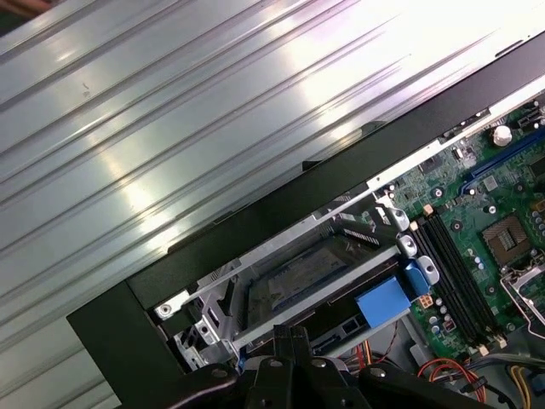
1. What is the depth value of the flat disk located at 298,276?
a) 0.265 m
b) 0.581 m
c) 2.801 m
d) 1.276 m
a
2. What is the depth value of the surface at 421,158?
a) 0.176 m
b) 0.095 m
a
3. What is the depth value of the surface at 100,285?
a) 0.657 m
b) 0.337 m
b
4. What is the depth value of the surface at 93,273?
a) 1.234 m
b) 0.176 m
c) 0.644 m
d) 0.336 m
d
5. What is the depth value of the surface at 326,216?
a) 0.841 m
b) 0.174 m
c) 0.383 m
d) 0.079 m
b
6. What is the depth value of the surface at 355,200?
a) 0.087 m
b) 0.043 m
c) 0.175 m
d) 0.021 m
c
7. What's the 3D distance the flat disk located at 298,276 to the surface at 326,216?
a) 0.056 m
b) 0.103 m
b
